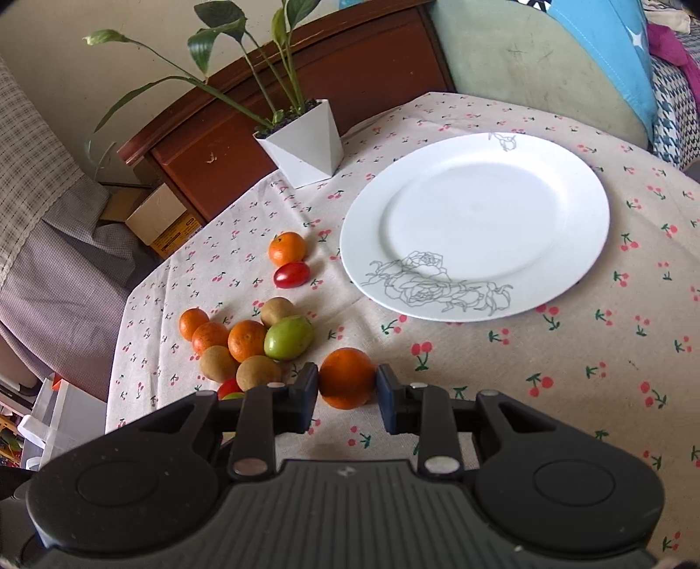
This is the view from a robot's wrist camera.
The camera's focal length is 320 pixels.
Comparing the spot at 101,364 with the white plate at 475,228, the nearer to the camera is the white plate at 475,228.
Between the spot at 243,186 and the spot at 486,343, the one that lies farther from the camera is the spot at 243,186.
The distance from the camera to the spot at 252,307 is 27.2 cm.
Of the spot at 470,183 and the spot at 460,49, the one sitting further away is the spot at 460,49.
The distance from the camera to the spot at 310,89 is 37.7 cm.
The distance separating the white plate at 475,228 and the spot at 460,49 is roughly 36.0 cm.
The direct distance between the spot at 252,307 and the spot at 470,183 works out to 21.1 cm.
